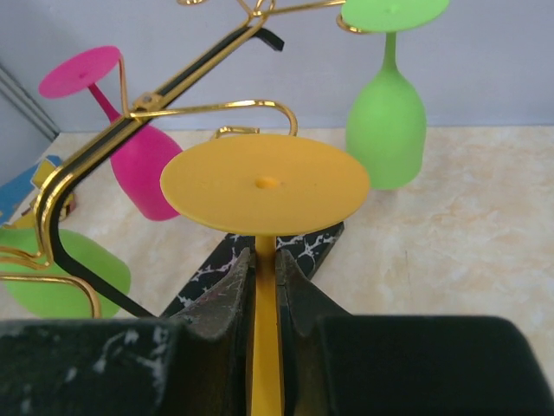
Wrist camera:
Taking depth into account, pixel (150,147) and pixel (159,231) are 0.245m apart.
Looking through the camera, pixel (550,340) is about 0.336m away.
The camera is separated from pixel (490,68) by 0.471m.
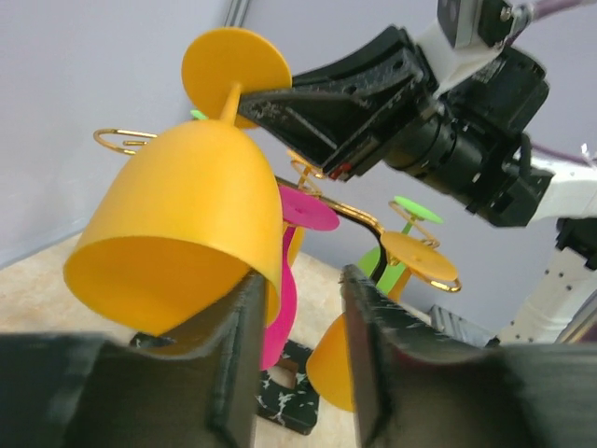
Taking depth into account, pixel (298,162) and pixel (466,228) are 0.549m apart.
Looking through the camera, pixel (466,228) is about 0.865m away.
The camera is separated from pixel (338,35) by 0.785m.
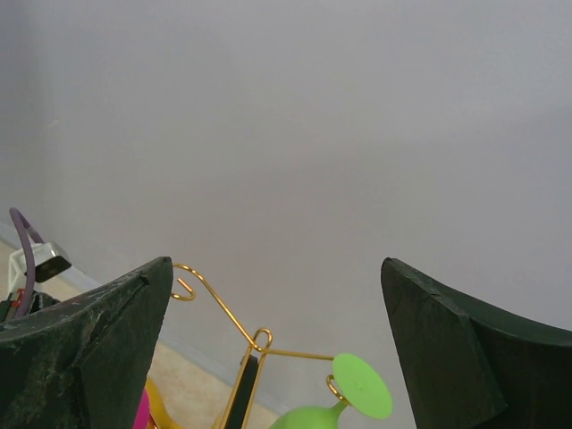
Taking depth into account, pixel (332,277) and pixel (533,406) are 0.497m apart.
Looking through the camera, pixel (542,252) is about 0.469m away.
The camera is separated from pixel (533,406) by 0.063m.
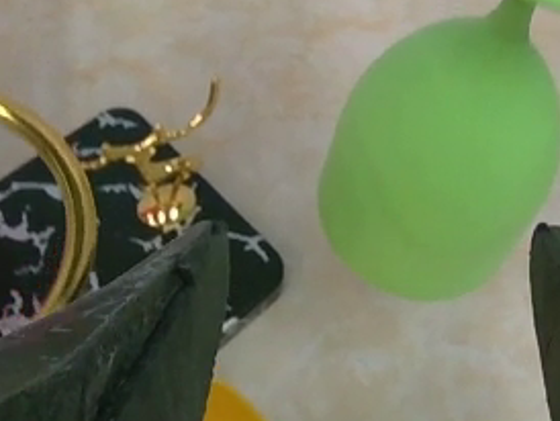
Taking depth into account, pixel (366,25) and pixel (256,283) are 0.192m apart.
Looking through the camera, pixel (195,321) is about 0.129m away.
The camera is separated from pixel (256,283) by 0.409m.
